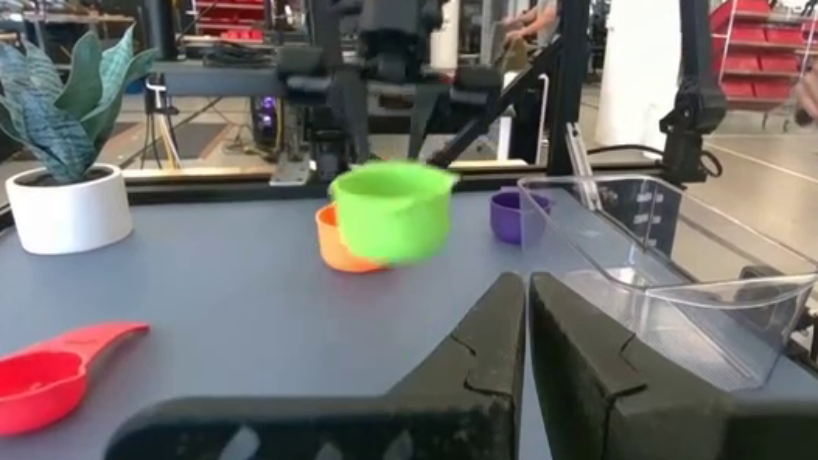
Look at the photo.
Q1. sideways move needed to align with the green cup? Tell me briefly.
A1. The side-to-side move that centers the gripper on the green cup is 7.2cm left.

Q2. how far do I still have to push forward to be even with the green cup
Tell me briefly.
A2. For the fingertips to be even with the green cup, the arm must advance 20.1cm.

